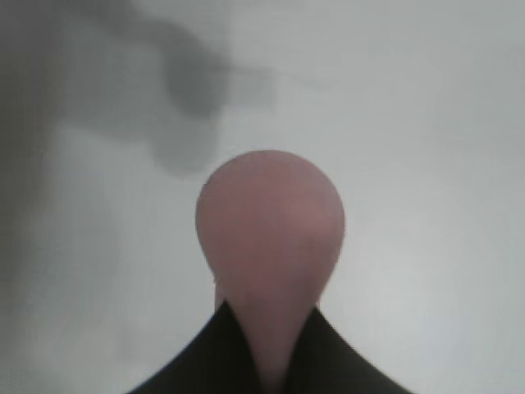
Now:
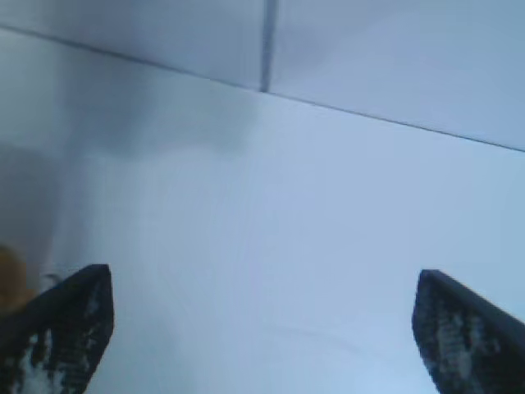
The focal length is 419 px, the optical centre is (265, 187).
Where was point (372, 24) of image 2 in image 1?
out of view
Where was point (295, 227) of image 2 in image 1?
out of view
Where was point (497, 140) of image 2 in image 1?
out of view
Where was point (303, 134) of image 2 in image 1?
out of view
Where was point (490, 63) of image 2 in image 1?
out of view
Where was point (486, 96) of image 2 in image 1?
out of view
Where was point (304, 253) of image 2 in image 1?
out of view
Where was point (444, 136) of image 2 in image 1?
out of view
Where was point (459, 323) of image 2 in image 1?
on the gripper
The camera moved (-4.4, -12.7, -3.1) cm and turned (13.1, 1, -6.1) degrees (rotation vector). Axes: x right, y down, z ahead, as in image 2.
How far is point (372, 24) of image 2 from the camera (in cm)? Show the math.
In image 1: out of view, so can't triangulate
Depth ~ 23.5 cm
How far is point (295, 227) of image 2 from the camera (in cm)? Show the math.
In image 1: out of view, so can't triangulate
Depth ~ 31.9 cm
